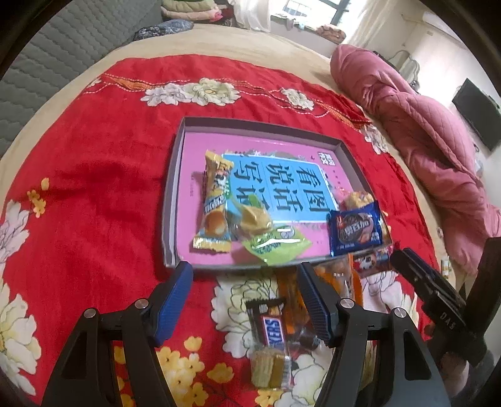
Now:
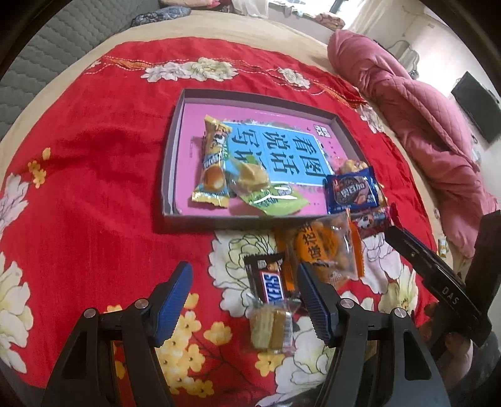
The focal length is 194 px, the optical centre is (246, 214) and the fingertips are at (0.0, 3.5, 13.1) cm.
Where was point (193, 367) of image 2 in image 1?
[197, 402]
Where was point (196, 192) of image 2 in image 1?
[198, 238]
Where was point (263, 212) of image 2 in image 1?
[265, 262]
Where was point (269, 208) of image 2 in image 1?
[271, 254]
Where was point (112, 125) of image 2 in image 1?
[110, 158]
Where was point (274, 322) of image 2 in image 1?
[274, 365]
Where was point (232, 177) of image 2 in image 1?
[234, 220]
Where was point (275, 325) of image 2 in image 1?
[274, 368]
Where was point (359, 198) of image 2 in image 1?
[363, 237]
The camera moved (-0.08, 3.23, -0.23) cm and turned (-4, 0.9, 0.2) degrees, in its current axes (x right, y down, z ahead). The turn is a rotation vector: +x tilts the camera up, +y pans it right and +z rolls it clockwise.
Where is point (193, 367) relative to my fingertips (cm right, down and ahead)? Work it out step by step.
Match in image 1: (197, 402)
Lens distortion: too large to triangulate
Estimated depth ≈ 11.7 cm
Right of the camera ≈ -4.3 cm
Down from the camera ≈ 12.5 cm
From the fingertips = (right, down, depth) - fingertips = (-4.3, 12.5, 11.7) - (0.0, 3.5, 13.1) = (-4.3, 9.0, -1.4) cm
Between the fingers? no
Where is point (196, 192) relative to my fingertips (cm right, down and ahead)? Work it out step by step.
Match in image 1: (198, 238)
Lens distortion: small
Without the rotation = (198, 238) rotated by (4, -0.9, -0.2) degrees = (195, 225)
Parallax in y = 225 - 192 = 33 px
Pixels from centre = 225 - 214 = 11 px
Depth = (focal length * move down - pixels from centre * move ahead) / parallax = (194 * 3.23 - 11 * (-0.23)) / 33 = (626.62 - (-2.53)) / 33 = 629.15 / 33 = 19.1 cm
Right of the camera = (x - centre x) * depth / focal length = (196 - 246) * 19.1 / 194 = -4.9 cm
Down from the camera = (y - centre y) * depth / focal length = (192 - 214) * 19.1 / 194 = -2.2 cm
From the fingertips = (right, down, depth) - fingertips = (-4.9, -2.2, 19.1) - (0.0, 3.5, 13.1) = (-4.9, -5.7, 6.0) cm
Between the fingers? no
